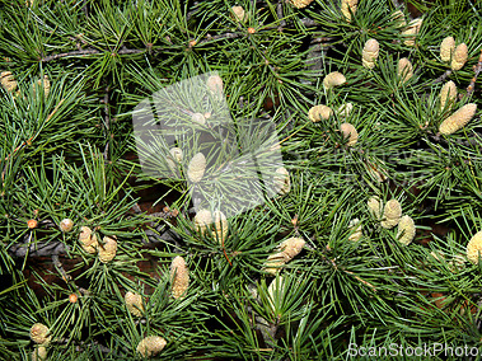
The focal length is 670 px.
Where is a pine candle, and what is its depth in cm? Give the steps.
Location: (178, 277)
Edges: (178, 298), (179, 257)
Size in the image = √((179 - 178)² + (298 - 257)²) = 41 px
Real size ≈ 3.8 cm
Depth = focal length × real size / size in the image = 670 × 3.8 / 41 = 62.1 cm
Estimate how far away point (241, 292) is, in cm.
64.0
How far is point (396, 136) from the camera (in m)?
0.69
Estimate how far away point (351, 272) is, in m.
0.64
